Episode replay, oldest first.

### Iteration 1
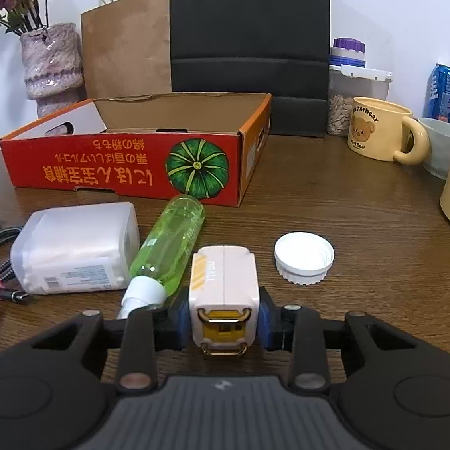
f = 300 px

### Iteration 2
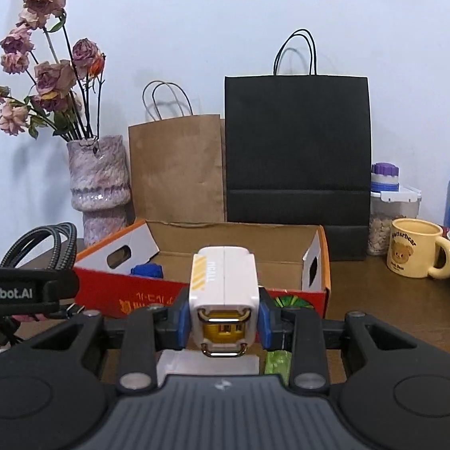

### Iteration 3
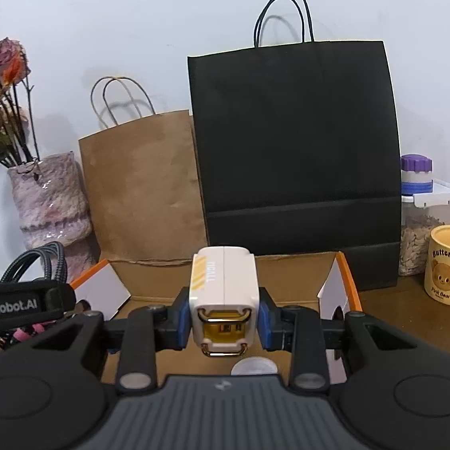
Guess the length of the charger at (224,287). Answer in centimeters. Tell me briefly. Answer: Taking its longest dimension, the charger at (224,287) measures about 5.5 centimetres.
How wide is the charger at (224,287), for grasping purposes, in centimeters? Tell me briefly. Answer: The charger at (224,287) measures 3.0 centimetres across.
